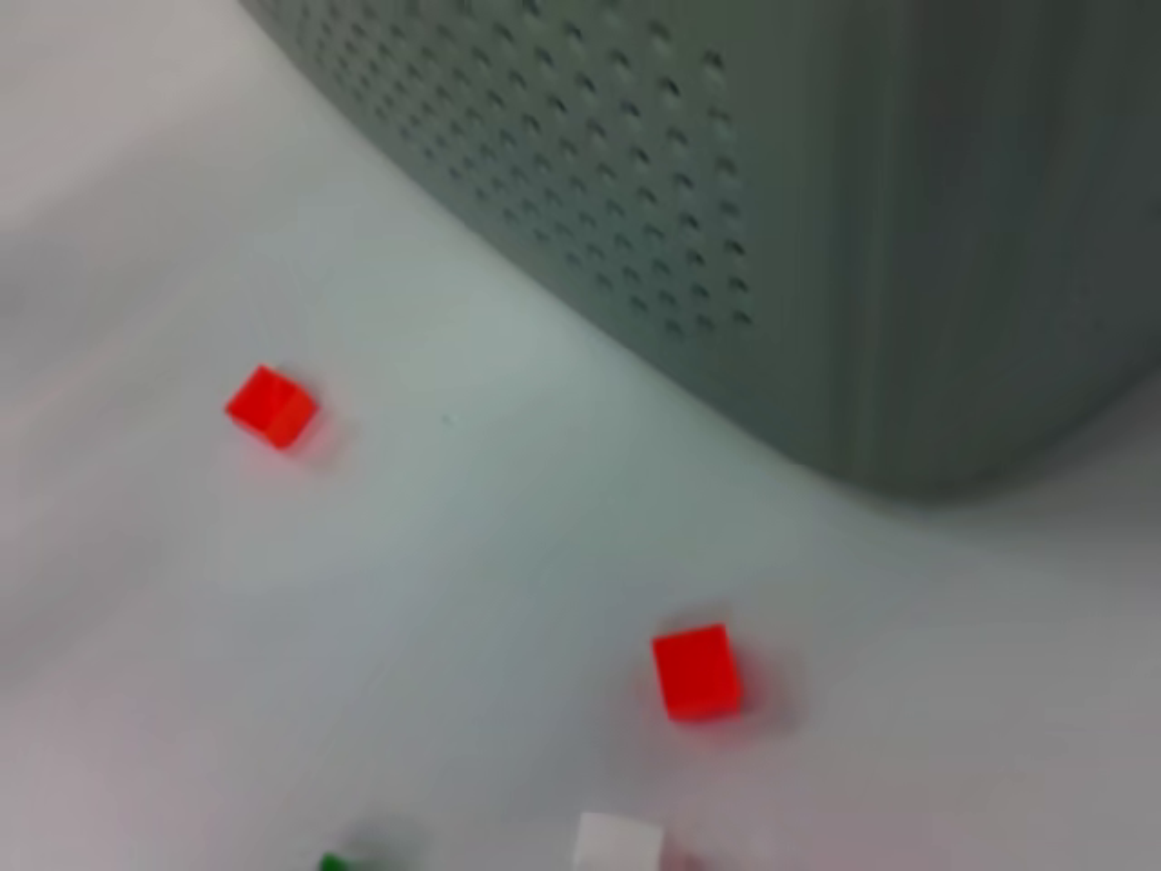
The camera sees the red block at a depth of 23 cm.
